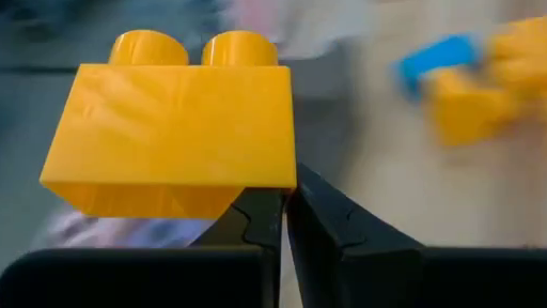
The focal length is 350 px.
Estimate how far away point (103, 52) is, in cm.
276.6
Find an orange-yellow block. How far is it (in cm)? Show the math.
Position in the image: (174, 137)
Edge pixels: (54, 140), (293, 142)
Size in the image = √((293 − 54)² + (142 − 140)²) = 239 px
True size ≈ 6.8 cm
Depth = focal length × true size ÷ size in the image = 350 × 6.8 ÷ 239 = 10.0 cm
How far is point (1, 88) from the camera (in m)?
3.150
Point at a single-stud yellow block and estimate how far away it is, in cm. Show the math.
Position in the image: (471, 110)
Edge pixels: (429, 112), (505, 92)
Size in the image = √((505 − 429)² + (112 − 92)²) = 79 px
True size ≈ 5.9 cm
Depth = focal length × true size ÷ size in the image = 350 × 5.9 ÷ 79 = 26.1 cm
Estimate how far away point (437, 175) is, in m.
0.273
